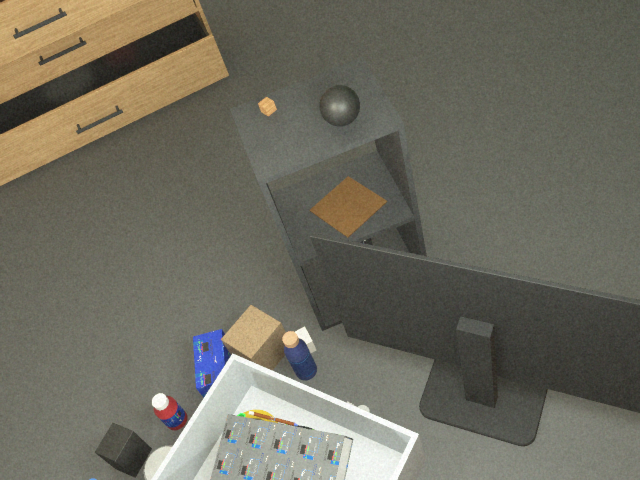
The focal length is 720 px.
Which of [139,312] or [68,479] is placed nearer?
[68,479]

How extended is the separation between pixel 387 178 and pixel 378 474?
1.847 ft

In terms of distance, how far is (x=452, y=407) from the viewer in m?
1.367

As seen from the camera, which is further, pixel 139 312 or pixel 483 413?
pixel 139 312

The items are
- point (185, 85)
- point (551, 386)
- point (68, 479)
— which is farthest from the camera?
point (185, 85)

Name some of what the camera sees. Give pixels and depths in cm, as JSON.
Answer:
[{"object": "ball", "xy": [339, 105], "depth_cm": 114.8}, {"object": "tile", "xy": [348, 206], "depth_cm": 140.2}]

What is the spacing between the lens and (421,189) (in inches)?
67.60

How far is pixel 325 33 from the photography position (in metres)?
2.161

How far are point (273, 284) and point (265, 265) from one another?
0.198ft

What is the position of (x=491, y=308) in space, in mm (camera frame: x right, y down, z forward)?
(266, 106, 1118)

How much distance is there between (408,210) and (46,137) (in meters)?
1.147

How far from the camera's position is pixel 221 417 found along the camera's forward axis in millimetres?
1427

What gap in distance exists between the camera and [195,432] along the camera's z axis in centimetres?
135.8

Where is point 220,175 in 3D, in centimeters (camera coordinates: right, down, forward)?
(-26.1, -16.9, 189.4)

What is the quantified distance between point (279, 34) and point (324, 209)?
0.989 m

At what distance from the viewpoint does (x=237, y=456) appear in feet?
4.152

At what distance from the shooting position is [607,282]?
1.464 m

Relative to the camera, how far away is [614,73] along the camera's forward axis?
180.7cm
